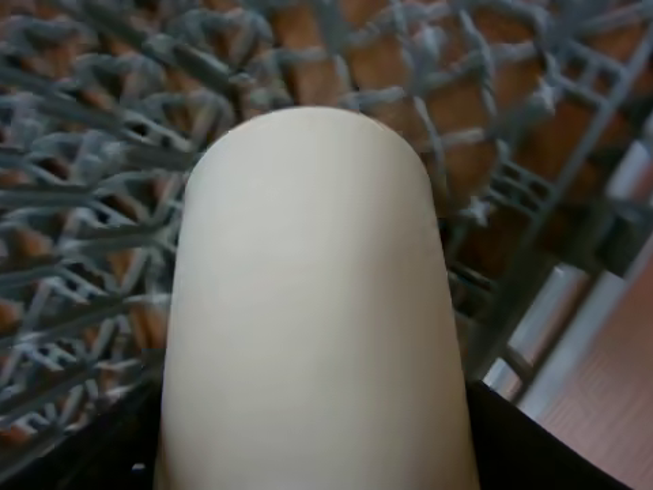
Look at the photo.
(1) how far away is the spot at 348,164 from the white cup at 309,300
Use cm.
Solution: They're about 3.1 centimeters apart.
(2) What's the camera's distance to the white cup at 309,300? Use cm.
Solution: Close to 7.7 centimeters.
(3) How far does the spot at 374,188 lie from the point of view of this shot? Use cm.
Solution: About 9.2 centimeters.
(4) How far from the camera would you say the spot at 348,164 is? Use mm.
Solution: The depth is 92 millimeters.
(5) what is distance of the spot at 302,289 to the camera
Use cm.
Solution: About 7.8 centimeters from the camera.
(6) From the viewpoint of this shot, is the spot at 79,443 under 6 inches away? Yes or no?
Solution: yes
